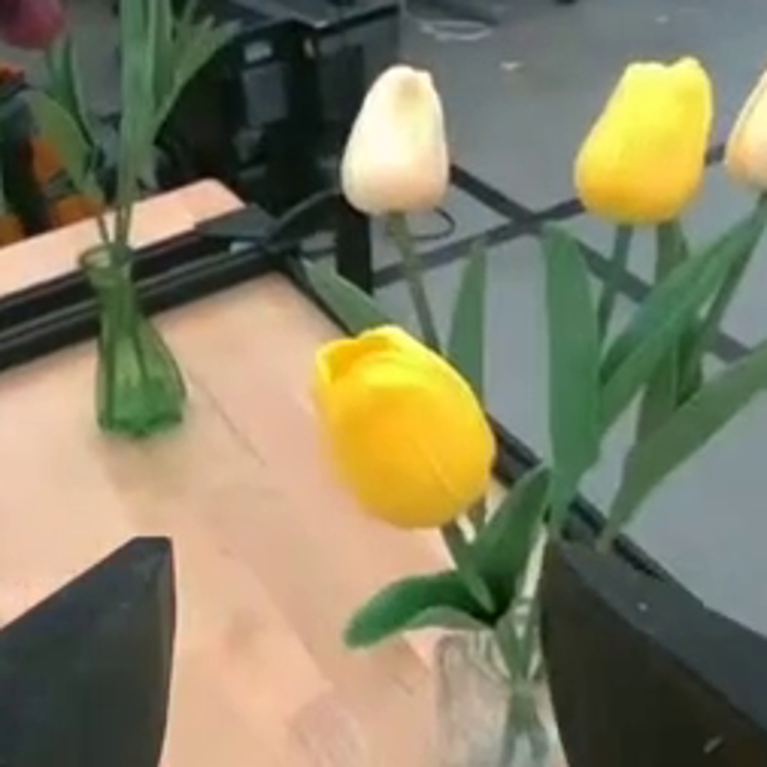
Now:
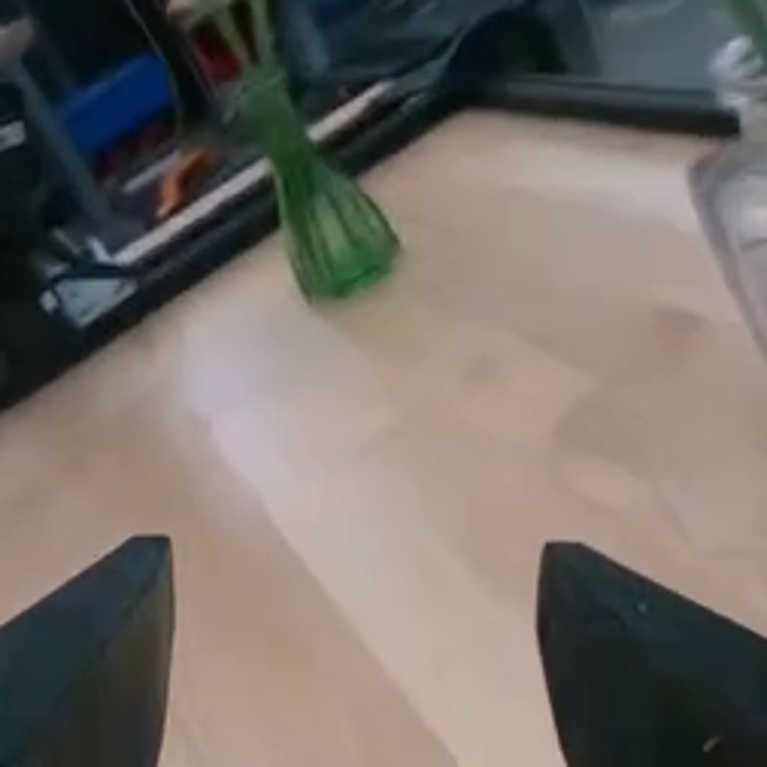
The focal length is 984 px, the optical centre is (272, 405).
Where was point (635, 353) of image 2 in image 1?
[359, 667]
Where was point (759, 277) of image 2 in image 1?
out of view
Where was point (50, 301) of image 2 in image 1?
out of view
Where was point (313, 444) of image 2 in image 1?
hidden
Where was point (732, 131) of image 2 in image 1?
hidden
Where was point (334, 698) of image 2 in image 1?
out of view
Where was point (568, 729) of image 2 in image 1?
on the gripper
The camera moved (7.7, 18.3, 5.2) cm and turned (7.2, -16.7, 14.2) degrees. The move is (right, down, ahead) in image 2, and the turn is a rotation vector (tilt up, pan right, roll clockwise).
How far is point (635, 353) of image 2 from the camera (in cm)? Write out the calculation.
In image 1: (359, 667)
Lens distortion: small
Corrected for the turn = (359, 667) rotated by (-7.2, 16.7, -14.2) degrees = (762, 761)
Shift in y = 761 - 353 = 408 px
Pixels from centre = 761 - 405 = 356 px
Depth = (focal length * move down - pixels from centre * move ahead) / shift = (984 * 18.3 - 356 * 5.2) / 408 = (18007.2 - 1851.2) / 408 = 16156 / 408 = 39.6 cm
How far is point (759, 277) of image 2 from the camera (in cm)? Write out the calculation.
In image 1: out of view, so can't triangulate
Depth by eye ~ 26.2 cm
